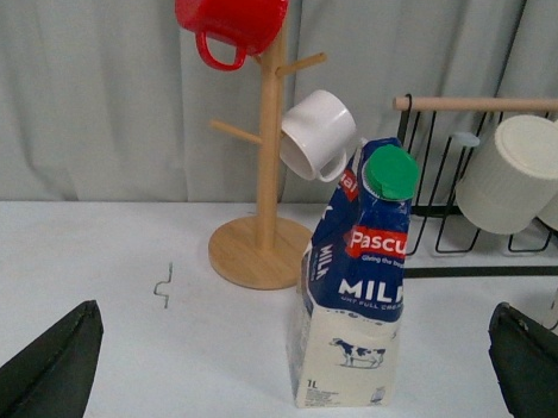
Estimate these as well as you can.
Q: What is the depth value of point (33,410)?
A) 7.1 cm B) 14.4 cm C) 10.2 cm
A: A) 7.1 cm
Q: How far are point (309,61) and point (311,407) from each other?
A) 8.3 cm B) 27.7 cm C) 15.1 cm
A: B) 27.7 cm
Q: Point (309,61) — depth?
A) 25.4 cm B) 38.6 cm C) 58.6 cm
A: B) 38.6 cm
